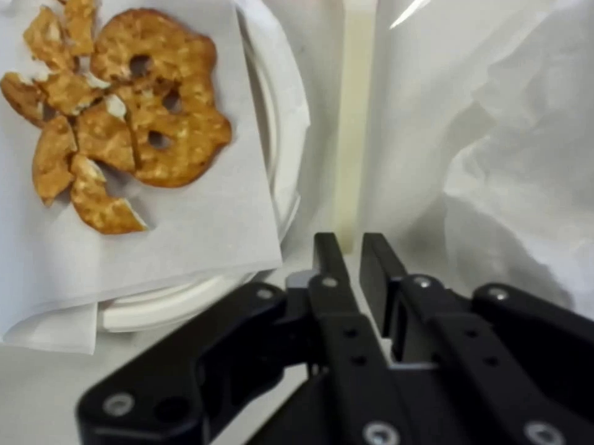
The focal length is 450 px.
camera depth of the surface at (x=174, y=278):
18 centimeters
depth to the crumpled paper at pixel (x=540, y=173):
16 centimeters
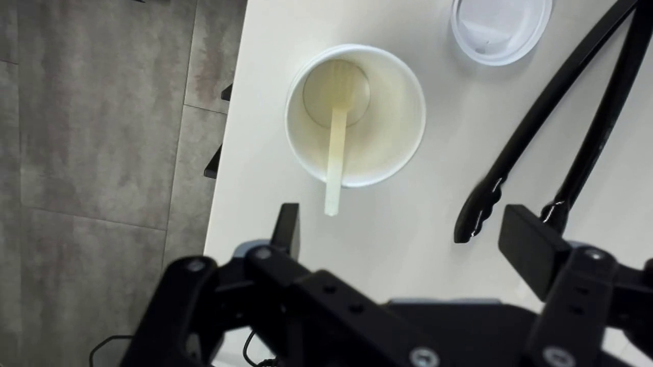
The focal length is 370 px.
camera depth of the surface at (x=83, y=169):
123 centimeters
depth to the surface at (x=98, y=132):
119 centimeters
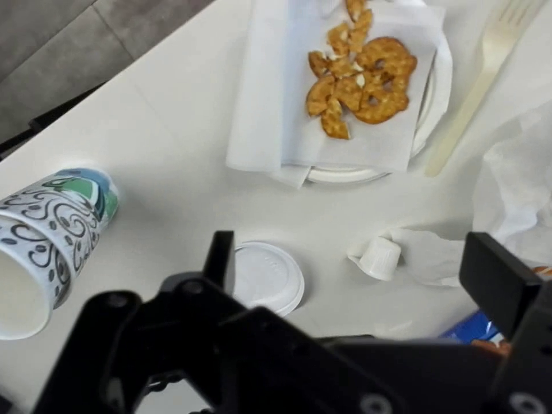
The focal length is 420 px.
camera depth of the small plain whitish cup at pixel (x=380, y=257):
38 centimeters
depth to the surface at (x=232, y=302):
11 centimeters
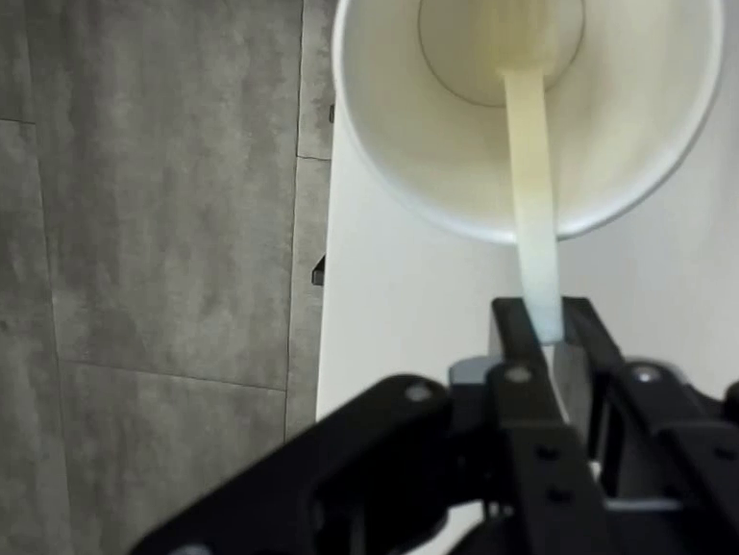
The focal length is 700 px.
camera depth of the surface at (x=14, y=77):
124 centimeters
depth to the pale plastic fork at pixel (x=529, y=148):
17 centimeters
